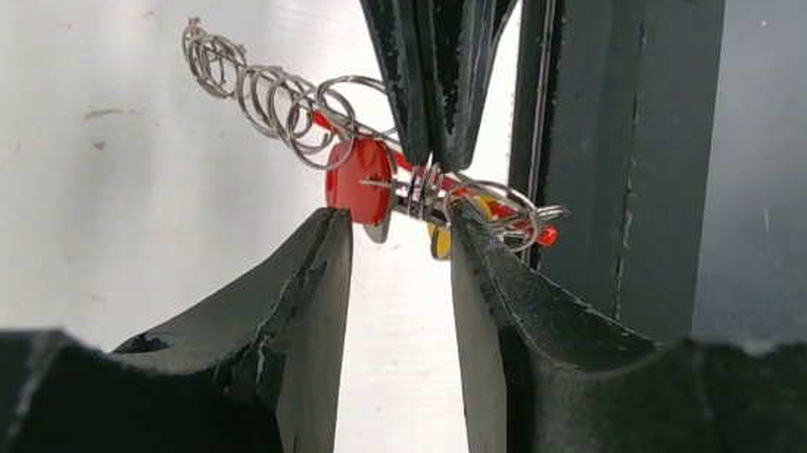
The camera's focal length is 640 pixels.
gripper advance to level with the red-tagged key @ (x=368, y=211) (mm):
7
